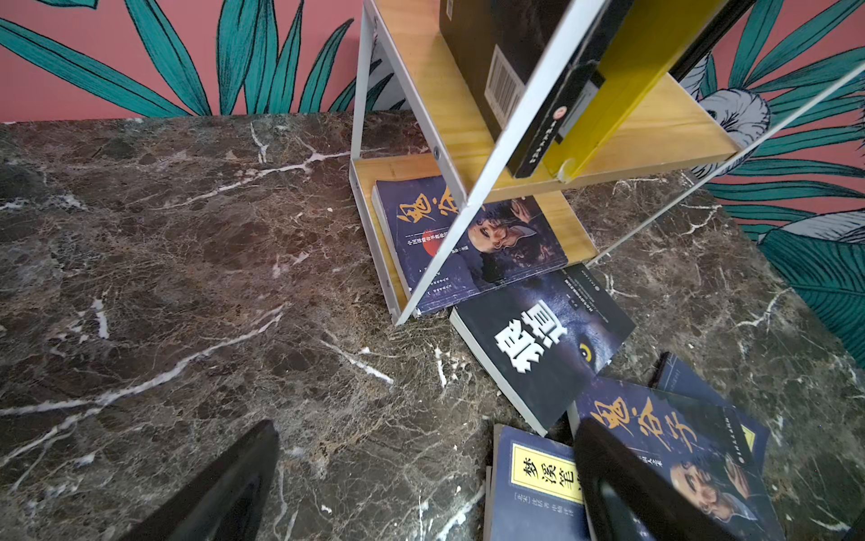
Question: With x increasing to the right across the image, is the x-coordinate of the black-backed book at [683, 434] greater than that of the dark-covered book at [545, 329]?
A: no
B: yes
Answer: B

Question: Which way should the black-backed book at [683, 434] slide to get farther from the centre of the photo, right or left?
A: right
B: left
Answer: A

